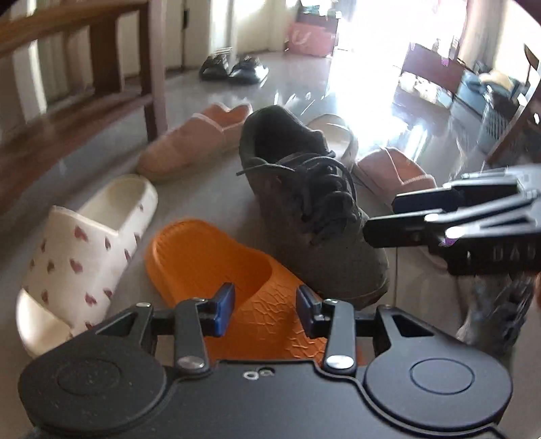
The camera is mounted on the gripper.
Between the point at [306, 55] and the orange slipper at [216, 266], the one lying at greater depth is the point at [306, 55].
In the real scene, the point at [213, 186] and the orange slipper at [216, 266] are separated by 0.161 m, point to point.
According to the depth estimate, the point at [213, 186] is 0.345 m from the camera.
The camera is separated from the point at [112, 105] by 0.322 m.
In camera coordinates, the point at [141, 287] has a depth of 0.225 m.
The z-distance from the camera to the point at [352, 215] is 0.214 m.
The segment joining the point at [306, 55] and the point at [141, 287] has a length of 2.066 m.
